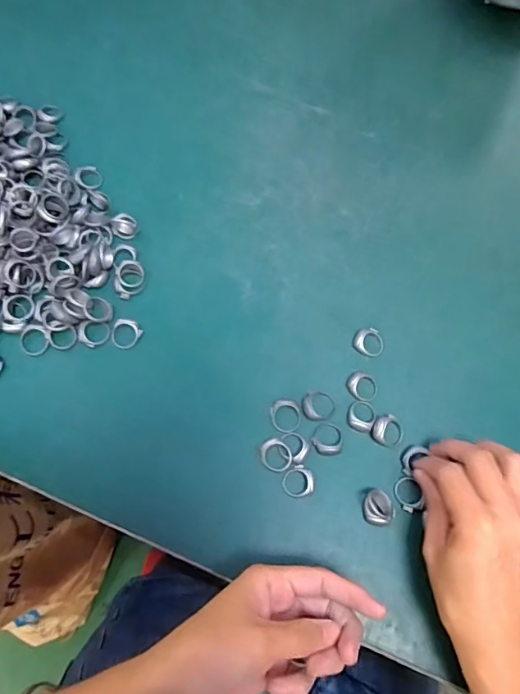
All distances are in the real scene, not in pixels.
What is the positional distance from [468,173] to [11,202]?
0.400m

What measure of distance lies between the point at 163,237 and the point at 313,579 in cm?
28.9

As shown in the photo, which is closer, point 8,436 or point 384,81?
point 8,436

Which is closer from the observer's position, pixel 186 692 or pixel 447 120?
pixel 186 692

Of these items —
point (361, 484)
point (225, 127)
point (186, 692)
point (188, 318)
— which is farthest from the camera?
point (225, 127)

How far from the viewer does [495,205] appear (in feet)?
1.468

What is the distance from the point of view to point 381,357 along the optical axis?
39.0 centimetres

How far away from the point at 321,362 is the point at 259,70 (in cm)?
30.7

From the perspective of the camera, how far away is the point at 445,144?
0.461m

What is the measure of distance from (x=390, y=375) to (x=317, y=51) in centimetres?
34.4

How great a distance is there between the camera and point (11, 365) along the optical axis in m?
0.382

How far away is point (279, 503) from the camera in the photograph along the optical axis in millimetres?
350

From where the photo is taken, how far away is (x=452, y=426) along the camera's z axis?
373 mm

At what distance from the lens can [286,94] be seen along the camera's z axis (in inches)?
18.97

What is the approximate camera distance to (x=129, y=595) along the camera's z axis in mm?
512

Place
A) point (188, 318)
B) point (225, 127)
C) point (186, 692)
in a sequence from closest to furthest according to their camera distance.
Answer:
point (186, 692)
point (188, 318)
point (225, 127)

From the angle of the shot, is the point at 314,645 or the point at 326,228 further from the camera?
the point at 326,228

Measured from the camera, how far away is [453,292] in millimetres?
415

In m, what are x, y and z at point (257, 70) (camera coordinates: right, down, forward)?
(-0.002, -0.273, 0.487)

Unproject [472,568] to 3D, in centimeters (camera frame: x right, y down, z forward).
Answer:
(12.2, 12.8, 28.3)

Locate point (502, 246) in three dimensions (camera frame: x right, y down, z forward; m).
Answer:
(0.214, -0.089, 0.434)

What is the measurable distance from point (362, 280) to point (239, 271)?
10.4cm

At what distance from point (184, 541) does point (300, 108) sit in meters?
0.401
